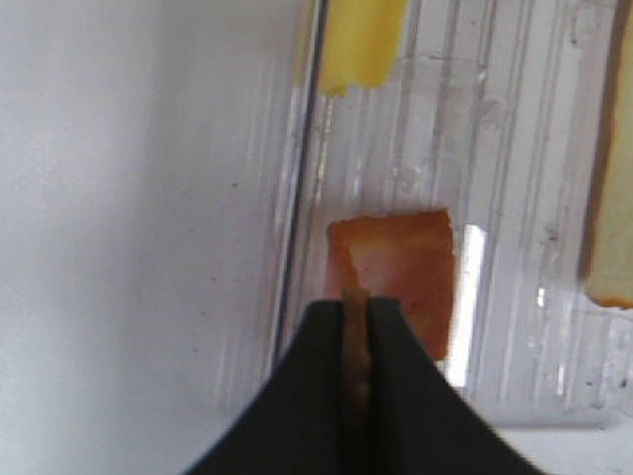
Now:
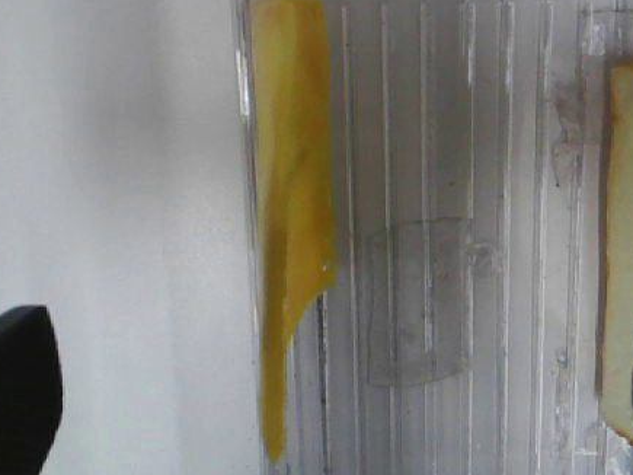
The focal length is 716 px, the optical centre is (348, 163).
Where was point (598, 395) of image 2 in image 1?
[583, 276]
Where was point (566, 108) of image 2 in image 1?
out of view
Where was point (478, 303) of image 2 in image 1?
[479, 156]
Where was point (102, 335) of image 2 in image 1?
[67, 115]
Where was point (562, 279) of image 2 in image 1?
[563, 145]
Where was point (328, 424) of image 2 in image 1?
[305, 269]
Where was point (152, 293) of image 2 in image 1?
[136, 75]
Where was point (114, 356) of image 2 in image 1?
[76, 142]
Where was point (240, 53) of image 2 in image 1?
out of view
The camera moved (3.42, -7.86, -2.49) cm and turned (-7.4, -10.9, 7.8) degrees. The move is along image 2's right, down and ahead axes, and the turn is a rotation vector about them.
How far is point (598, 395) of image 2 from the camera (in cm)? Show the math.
In image 1: (583, 276)
Lens distortion: small
Corrected for the turn = (583, 276) rotated by (7.4, 10.9, -7.8) degrees = (751, 143)
Shift in y = 143 - 395 = -252 px
Pixels from centre = 143 - 163 = -20 px
Depth = (focal length * move down - pixels from centre * move ahead) / shift = (716 * (-7.86) - (-20) * (-2.49)) / (-252) = (-5627.76 - 49.8) / (-252) = -5677.56 / (-252) = 22.5 cm
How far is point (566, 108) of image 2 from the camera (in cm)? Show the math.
In image 1: out of view, so can't triangulate
Estimated depth: about 21.0 cm
